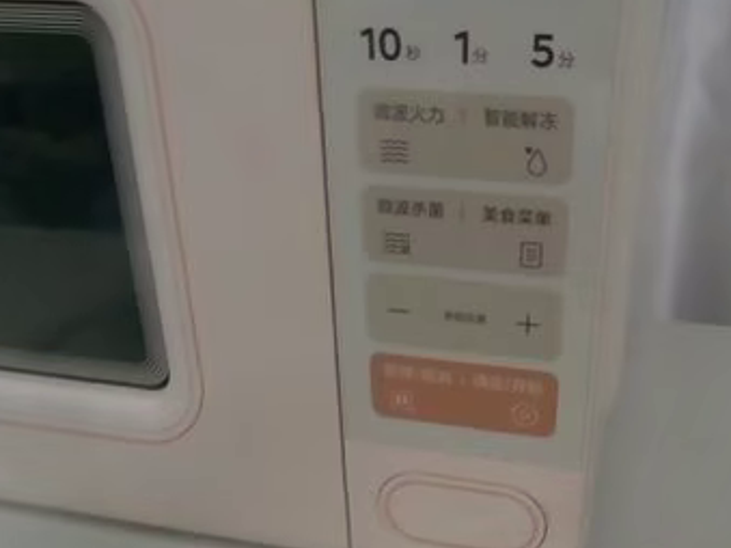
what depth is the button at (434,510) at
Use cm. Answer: Roughly 28.6 centimetres.
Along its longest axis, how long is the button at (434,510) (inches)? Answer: Roughly 2.3 inches.
